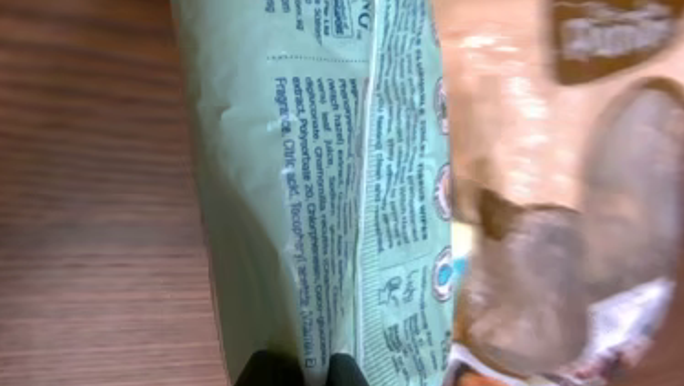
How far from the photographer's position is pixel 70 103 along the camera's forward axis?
0.176m

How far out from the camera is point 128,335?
217 mm

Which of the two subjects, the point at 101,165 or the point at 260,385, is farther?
the point at 101,165

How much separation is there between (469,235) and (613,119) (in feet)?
0.218

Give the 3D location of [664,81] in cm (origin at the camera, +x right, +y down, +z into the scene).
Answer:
(12.0, -4.2, 22.8)

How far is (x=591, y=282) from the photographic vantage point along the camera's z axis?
0.251m

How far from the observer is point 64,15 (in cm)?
16.5

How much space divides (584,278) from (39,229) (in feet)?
0.680

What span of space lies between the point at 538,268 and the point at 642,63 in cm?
8.5

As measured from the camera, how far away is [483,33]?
0.205 metres

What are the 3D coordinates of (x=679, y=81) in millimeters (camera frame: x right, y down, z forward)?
(128, -43, 234)

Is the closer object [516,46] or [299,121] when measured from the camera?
[299,121]

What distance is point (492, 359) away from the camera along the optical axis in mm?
261

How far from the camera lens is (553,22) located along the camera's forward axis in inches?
8.15

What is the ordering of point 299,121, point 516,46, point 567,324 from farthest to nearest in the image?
point 567,324 → point 516,46 → point 299,121

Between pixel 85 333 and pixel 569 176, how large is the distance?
0.186m

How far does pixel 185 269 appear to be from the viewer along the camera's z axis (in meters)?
0.216

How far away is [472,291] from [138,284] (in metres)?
0.131

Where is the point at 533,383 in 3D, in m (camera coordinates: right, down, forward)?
(0.085, 0.086, 0.277)

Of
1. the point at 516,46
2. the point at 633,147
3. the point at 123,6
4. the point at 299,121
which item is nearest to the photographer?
the point at 299,121

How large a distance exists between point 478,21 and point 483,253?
0.293 feet

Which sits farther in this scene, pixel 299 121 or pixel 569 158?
pixel 569 158

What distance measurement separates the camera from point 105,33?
17.2cm
